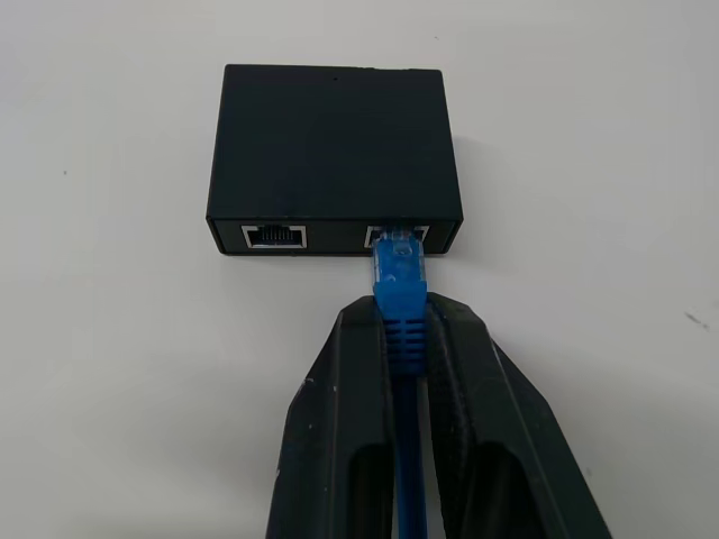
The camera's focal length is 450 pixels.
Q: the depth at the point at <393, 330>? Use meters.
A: about 0.089 m
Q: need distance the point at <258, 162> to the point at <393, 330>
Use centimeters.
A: about 4.9 cm
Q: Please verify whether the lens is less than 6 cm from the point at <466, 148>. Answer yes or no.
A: no
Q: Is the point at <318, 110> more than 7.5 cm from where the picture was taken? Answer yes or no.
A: yes
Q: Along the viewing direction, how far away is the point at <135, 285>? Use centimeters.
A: about 10.6 cm
